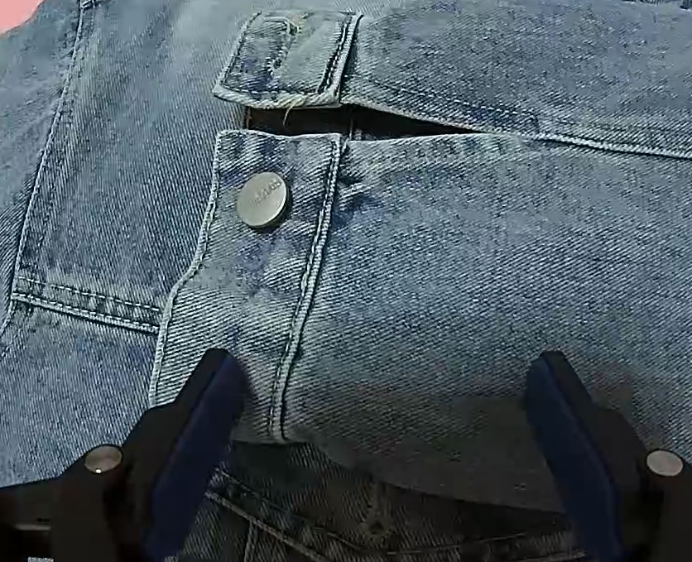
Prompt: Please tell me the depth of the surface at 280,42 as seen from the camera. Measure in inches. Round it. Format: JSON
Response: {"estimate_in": 6}

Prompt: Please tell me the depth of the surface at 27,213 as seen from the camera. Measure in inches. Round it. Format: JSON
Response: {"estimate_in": 6}

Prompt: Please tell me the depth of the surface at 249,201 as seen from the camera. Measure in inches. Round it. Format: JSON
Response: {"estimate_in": 5}

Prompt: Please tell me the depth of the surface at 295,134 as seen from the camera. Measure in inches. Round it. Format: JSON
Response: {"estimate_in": 6}

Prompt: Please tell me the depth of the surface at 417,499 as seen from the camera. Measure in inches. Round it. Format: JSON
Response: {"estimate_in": 4}

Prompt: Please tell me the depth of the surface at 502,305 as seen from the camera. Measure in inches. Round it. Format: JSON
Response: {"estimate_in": 5}

